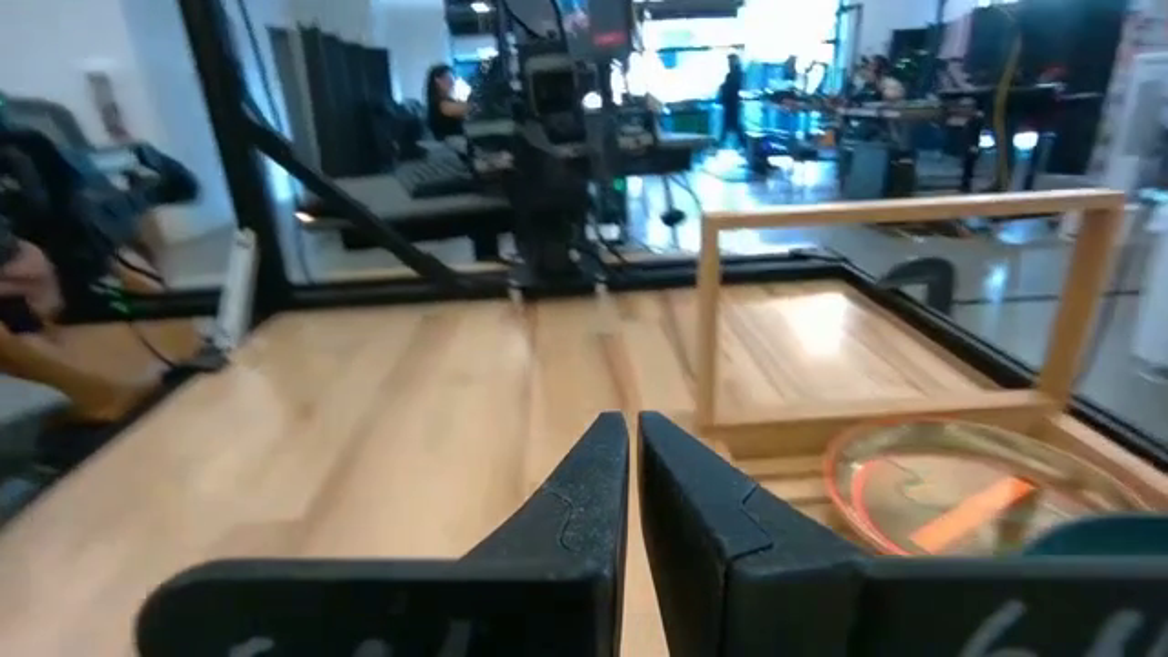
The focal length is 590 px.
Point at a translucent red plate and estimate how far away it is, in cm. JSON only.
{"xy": [951, 490], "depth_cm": 35.5}
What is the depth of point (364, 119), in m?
3.58
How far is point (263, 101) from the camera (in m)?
0.68
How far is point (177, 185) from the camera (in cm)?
87.2
